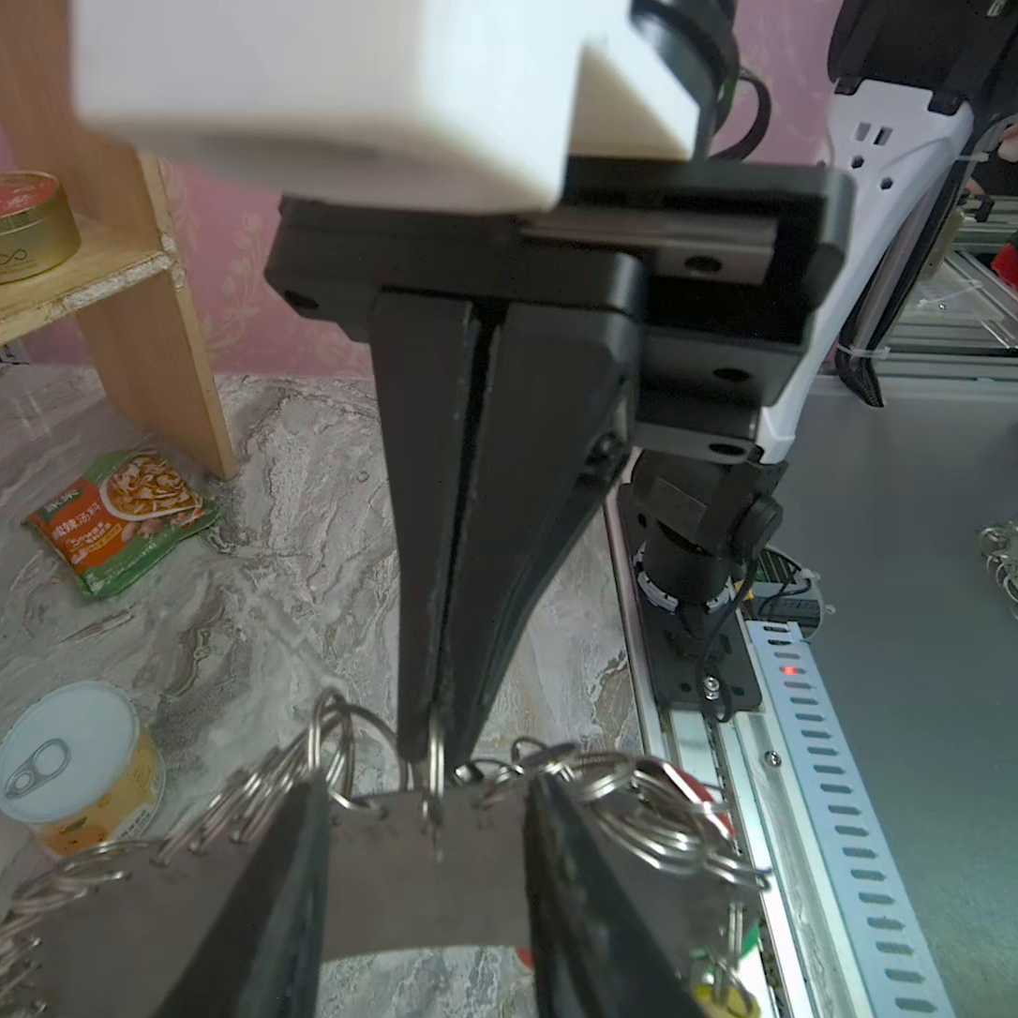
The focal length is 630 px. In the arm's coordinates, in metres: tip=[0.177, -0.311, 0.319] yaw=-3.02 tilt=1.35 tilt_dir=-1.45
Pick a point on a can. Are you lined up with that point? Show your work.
Can: at (81, 768)
Going straight down, the gripper lands at: (421, 812)
Offset right in the image ~ -0.190 m
Offset up in the image ~ 0.127 m
Image right, in the arm's axes = (cos(yaw), sin(yaw)) = (cos(-3.02), sin(-3.02)) = (-0.993, -0.121)
Image up, in the arm's axes = (-sin(yaw), cos(yaw)) = (0.121, -0.993)
Move = offset right * image right + offset up * image up = -0.190 * (-0.993, -0.121) + 0.127 * (0.121, -0.993) = (0.204, -0.103) m
Target = tip + move = (0.177, -0.311) + (0.204, -0.103) = (0.381, -0.414) m
Length of the move = sqrt(0.204**2 + (-0.103)**2) = 0.229 m
Lined up (within 0.02 m)? 0.229 >= 0.02, so no
